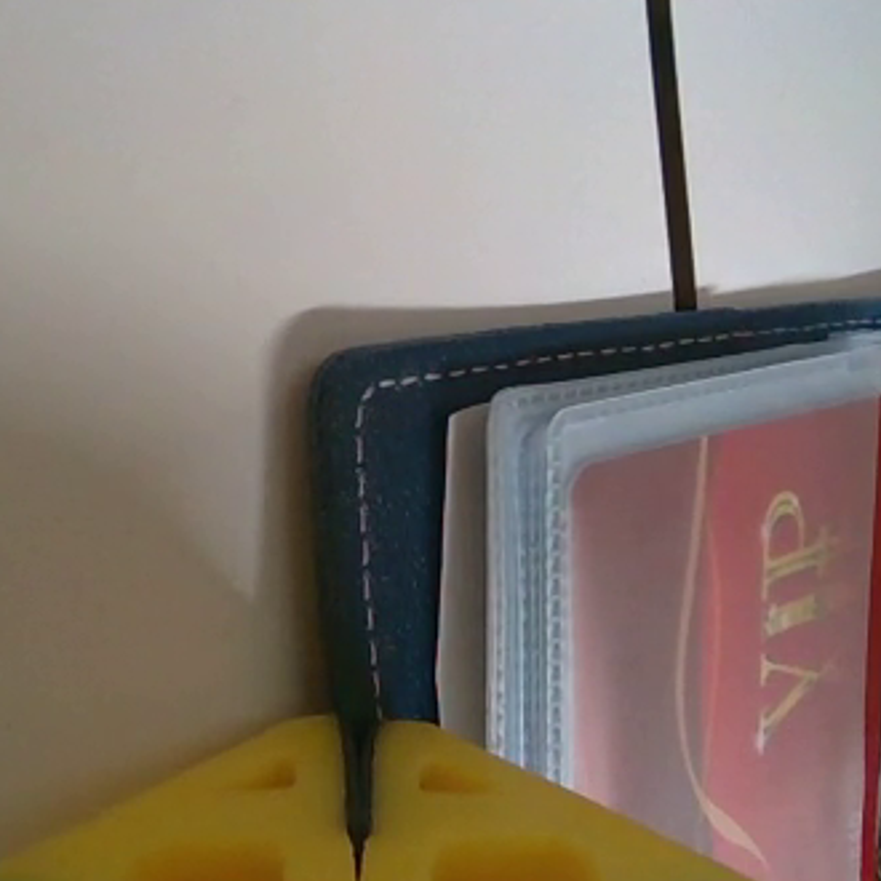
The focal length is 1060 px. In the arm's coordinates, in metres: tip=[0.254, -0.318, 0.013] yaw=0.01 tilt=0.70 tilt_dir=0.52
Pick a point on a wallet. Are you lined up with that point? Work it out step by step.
Wallet: pixel (380, 519)
Going straight down, the gripper lands at: (327, 755)
Error right in the image ≈ 0.000 m
Error up in the image ≈ 0.023 m
Image right, in the arm's axes = (cos(yaw), sin(yaw)) = (cos(0.01), sin(0.01)) = (1.000, 0.010)
Image up, in the arm's axes = (-sin(yaw), cos(yaw)) = (-0.010, 1.000)
Move = error right × image right + error up × image up = 0.000 × (1.000, 0.010) + 0.023 × (-0.010, 1.000) = (0.000, 0.023) m
Target = tip + move = (0.254, -0.318) + (0.000, 0.023) = (0.254, -0.295) m
Distance to move = √(0.000² + 0.023²) = 0.023 m
Lined up (within 0.02 m)? 0.023 ≥ 0.02, so no
